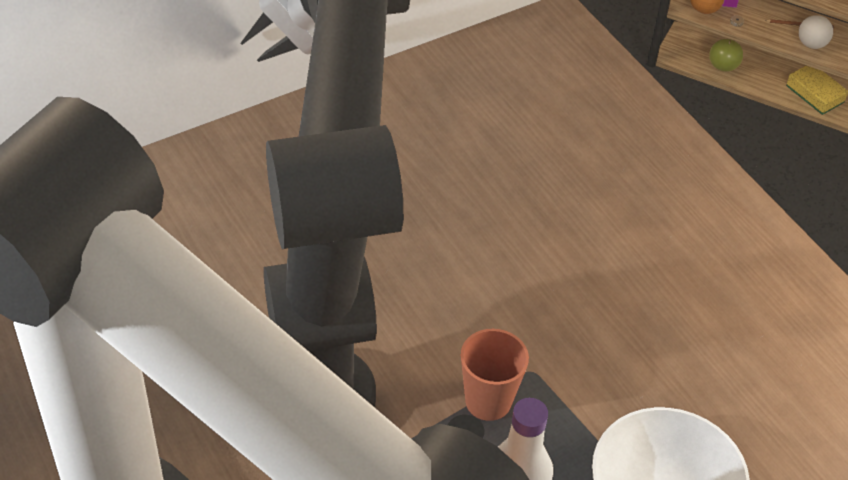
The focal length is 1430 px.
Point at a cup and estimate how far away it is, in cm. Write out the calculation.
Location: (493, 365)
Opposite edges: (495, 329), (495, 419)
Size in pixels = 419 - 329 = 90 px
True size ~ 9.5 cm
Distance = focal length * true size / size in pixels = 1430 * 9.5 / 90 = 150.9 cm
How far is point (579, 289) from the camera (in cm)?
162.2
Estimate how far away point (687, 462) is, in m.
1.473
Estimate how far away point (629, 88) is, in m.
1.840
